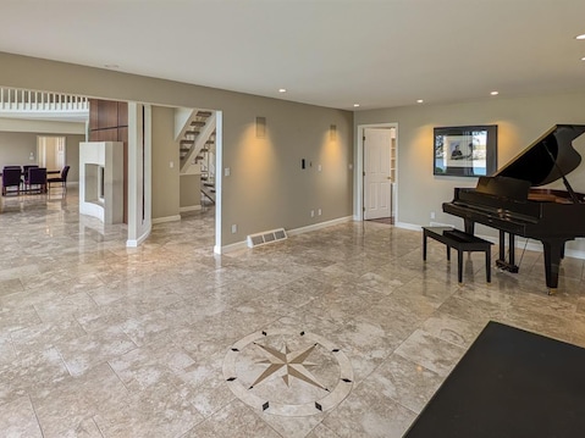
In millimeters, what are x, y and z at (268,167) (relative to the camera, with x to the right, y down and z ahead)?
(-439, -887, 6376)

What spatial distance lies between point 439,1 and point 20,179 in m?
13.1

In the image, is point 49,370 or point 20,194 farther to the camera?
point 20,194

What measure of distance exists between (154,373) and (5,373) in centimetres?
99

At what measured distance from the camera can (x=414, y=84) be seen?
5.18 m

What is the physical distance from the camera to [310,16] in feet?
8.87

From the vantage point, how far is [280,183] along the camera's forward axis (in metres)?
6.65

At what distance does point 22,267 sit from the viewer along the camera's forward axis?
14.9ft

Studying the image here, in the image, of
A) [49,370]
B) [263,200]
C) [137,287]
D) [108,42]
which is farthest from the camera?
[263,200]

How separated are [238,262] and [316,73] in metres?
2.66

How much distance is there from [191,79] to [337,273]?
3132 mm

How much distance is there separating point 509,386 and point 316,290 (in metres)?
3.10

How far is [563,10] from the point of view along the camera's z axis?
2.70 meters

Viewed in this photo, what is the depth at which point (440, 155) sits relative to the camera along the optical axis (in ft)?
23.2

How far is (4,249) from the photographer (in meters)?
5.34

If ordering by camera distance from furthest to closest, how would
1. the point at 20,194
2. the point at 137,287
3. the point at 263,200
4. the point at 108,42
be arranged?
the point at 20,194, the point at 263,200, the point at 137,287, the point at 108,42

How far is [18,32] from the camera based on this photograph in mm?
2860

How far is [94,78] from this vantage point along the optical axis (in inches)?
158

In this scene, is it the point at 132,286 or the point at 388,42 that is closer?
the point at 388,42

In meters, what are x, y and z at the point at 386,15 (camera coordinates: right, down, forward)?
(0.66, -1.45, 2.70)

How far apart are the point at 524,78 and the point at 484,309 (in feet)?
9.96

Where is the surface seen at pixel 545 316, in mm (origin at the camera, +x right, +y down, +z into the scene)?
(2287, 891, 3564)
